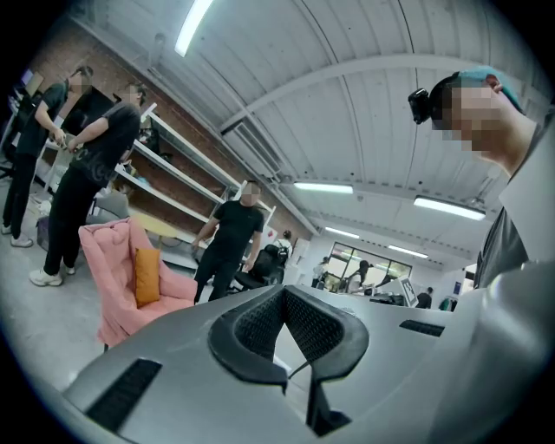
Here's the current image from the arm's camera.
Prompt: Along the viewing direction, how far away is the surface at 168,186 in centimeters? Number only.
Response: 205

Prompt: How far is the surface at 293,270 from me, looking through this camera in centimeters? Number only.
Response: 436

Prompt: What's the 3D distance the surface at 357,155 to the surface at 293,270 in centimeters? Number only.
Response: 385

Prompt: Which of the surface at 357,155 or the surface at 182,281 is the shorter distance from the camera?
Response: surface at 182,281

